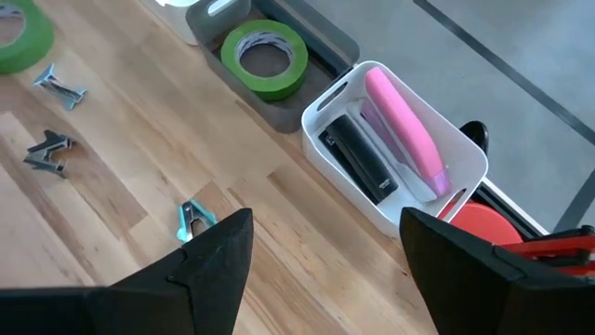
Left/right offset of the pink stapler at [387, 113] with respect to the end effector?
3.6 inches right
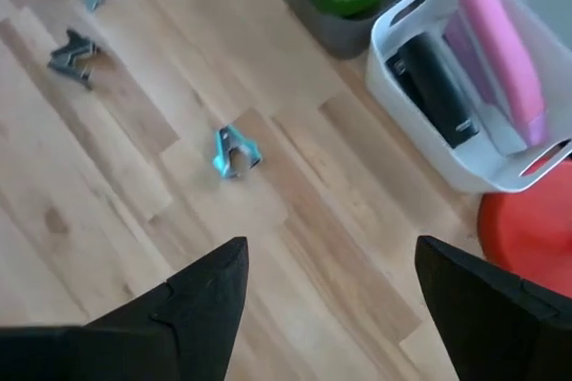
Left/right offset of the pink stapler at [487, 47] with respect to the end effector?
6.3 inches right
